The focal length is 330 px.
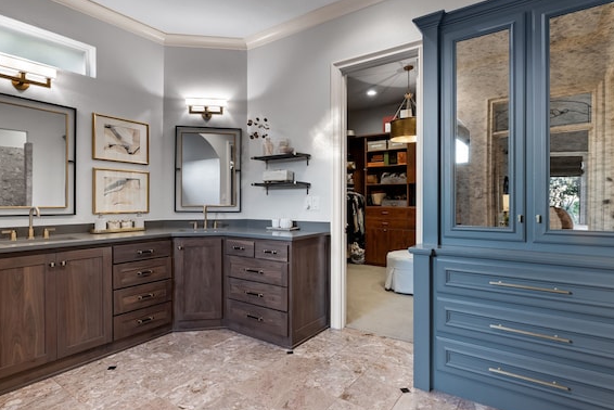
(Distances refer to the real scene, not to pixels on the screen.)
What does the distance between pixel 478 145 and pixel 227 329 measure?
261 centimetres

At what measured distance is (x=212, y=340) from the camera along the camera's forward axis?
2922 mm

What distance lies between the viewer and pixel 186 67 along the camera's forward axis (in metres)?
3.66

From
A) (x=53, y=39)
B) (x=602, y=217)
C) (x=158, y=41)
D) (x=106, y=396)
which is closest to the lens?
(x=602, y=217)

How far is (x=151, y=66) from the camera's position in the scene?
11.6ft

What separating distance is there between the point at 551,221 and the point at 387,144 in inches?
176

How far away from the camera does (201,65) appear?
12.1 feet

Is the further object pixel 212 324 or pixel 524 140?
pixel 212 324

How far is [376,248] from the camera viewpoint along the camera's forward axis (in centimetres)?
609

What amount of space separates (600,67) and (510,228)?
0.95 metres

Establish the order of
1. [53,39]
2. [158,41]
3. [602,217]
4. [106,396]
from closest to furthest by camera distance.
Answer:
1. [602,217]
2. [106,396]
3. [53,39]
4. [158,41]

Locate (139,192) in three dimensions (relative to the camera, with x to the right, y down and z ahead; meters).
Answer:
(-1.71, -0.13, 3.43)

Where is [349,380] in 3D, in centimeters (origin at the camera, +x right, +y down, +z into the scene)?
(29, 118, 226)

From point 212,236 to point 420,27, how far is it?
7.82ft

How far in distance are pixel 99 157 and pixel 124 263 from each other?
1.09 metres

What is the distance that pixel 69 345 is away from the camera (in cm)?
238

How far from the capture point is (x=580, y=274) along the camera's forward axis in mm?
1693

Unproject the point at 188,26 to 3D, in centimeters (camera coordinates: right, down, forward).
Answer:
(-123, -185, 346)

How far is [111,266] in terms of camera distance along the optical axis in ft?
8.61

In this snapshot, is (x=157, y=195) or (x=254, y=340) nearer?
(x=254, y=340)

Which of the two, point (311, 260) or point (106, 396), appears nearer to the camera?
point (106, 396)

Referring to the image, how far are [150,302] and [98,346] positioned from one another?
0.48 m

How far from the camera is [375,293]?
14.2ft
